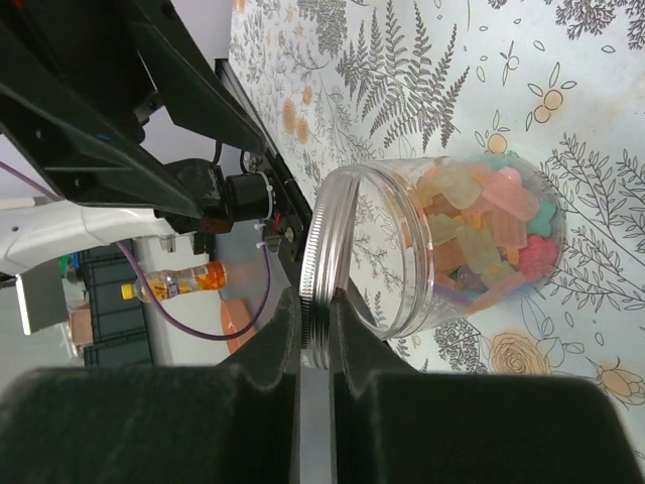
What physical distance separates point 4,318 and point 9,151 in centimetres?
215.0

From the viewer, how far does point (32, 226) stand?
43.0 centimetres

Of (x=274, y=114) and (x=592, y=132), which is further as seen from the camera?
(x=274, y=114)

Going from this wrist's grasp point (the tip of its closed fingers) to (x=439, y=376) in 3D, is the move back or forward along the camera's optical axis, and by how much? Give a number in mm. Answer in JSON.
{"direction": "back", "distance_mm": 115}

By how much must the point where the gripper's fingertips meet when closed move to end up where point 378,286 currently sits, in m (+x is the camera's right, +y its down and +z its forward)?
(0.050, 0.016, 0.200)

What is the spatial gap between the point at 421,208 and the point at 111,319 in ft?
8.612

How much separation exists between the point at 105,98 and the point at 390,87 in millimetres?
192

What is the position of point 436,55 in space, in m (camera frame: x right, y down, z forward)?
(0.073, -0.121, 0.251)

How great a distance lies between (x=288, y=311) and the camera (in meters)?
0.115

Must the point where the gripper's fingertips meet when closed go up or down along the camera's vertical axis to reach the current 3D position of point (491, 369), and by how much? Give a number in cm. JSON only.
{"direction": "down", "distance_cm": 5.9}

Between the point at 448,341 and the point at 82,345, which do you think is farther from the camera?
the point at 82,345

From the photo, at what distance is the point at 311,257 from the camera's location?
13.5 cm

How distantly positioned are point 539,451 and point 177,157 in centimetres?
86.0

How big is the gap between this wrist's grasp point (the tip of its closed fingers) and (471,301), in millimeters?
73

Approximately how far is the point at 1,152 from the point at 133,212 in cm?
42.2

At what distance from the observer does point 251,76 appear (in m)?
0.561

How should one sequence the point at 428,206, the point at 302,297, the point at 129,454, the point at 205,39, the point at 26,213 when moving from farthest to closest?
the point at 205,39 > the point at 26,213 > the point at 428,206 > the point at 302,297 > the point at 129,454

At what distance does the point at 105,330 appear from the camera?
2328 mm

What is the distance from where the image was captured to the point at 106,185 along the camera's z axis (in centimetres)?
20.3

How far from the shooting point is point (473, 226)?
16.9 centimetres

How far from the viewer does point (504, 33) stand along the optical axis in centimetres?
20.7

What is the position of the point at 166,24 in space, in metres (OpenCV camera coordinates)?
(-0.076, -0.108, 0.191)

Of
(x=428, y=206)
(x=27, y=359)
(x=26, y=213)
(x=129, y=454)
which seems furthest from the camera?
(x=27, y=359)

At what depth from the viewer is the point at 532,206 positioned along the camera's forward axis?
0.612 feet

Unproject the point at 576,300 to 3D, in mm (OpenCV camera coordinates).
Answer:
(126, 27, 194)

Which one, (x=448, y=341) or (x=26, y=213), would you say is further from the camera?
(x=26, y=213)

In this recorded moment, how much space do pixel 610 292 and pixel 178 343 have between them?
2.502 meters
